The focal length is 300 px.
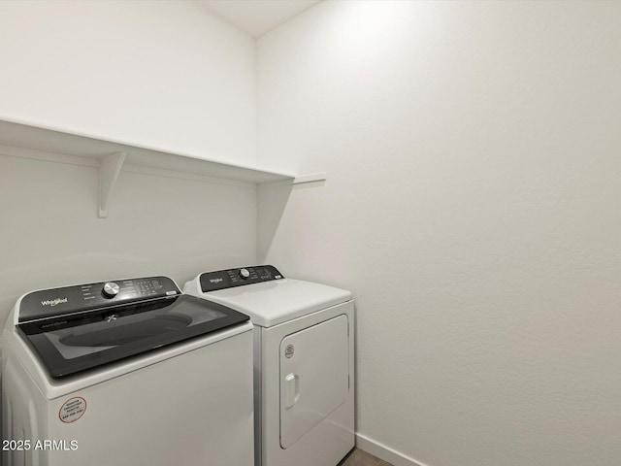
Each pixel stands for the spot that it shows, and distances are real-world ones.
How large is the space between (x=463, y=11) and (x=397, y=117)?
20.6 inches

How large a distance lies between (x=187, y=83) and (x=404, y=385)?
7.15 ft

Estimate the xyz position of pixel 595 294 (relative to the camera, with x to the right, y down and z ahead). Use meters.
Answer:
(1.06, 0.23, 1.11)

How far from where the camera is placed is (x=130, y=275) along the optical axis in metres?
1.60

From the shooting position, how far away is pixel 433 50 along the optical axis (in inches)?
57.6

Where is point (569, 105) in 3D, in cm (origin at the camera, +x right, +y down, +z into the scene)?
(100, -49, 115)

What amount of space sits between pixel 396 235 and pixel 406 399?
86cm

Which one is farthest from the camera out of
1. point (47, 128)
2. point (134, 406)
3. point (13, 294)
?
point (13, 294)

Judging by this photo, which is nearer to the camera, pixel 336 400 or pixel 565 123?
pixel 565 123

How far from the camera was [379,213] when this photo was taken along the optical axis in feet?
5.41

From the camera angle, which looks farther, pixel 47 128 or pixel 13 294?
pixel 13 294

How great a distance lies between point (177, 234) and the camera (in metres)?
1.80

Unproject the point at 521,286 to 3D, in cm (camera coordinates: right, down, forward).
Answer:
(88, 23, 125)

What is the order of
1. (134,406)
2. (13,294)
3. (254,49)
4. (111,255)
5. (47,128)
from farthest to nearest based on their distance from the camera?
(254,49) → (111,255) → (13,294) → (47,128) → (134,406)

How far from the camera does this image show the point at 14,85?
50.0 inches

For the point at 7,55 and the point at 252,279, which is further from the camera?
the point at 252,279

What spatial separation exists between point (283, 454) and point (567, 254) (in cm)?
142

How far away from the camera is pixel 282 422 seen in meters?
1.27

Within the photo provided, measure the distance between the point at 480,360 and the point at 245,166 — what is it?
1508 mm

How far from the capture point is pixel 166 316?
1.23m

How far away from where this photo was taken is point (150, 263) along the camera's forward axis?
1.69 meters

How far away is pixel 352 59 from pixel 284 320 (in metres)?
1.52

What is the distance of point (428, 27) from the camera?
4.84 ft
